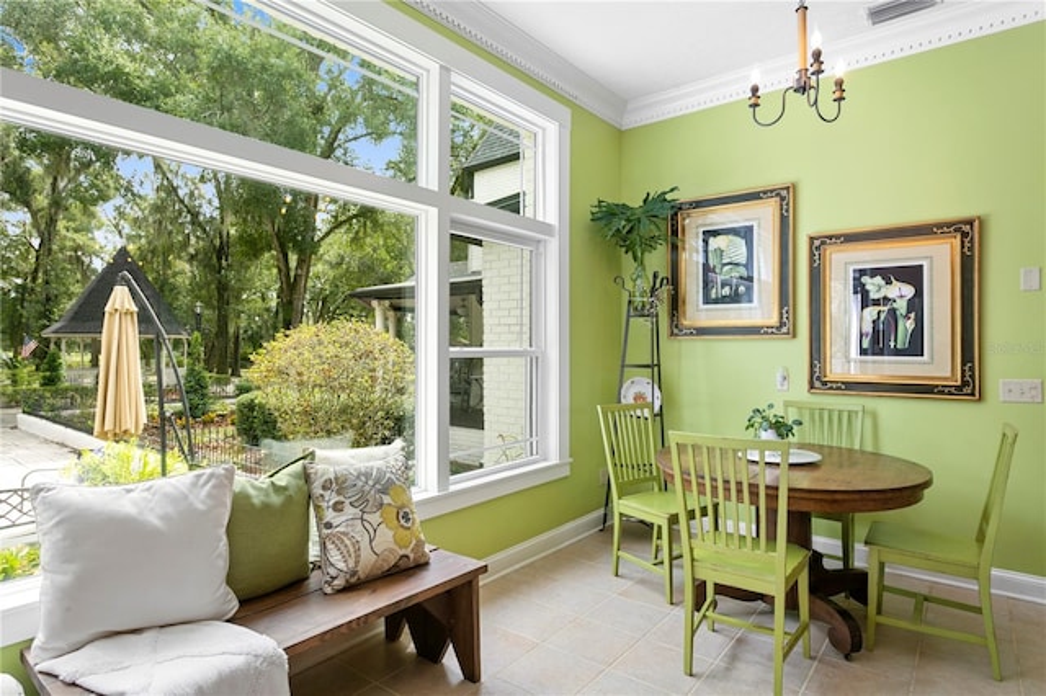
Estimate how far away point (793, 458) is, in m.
2.80
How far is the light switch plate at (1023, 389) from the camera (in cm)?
306.6
